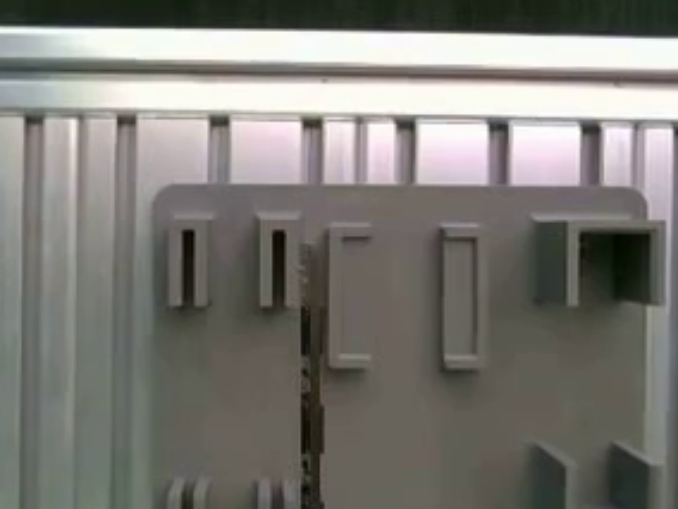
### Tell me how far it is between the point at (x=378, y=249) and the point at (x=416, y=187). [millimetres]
around 31 millimetres

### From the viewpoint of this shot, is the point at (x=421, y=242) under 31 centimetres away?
no

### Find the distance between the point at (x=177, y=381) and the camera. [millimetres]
around 393 millimetres

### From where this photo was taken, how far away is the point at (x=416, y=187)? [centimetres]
around 40.0 centimetres

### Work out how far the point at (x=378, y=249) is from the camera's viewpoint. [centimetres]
around 39.9 centimetres

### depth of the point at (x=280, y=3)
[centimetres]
around 120.1 centimetres

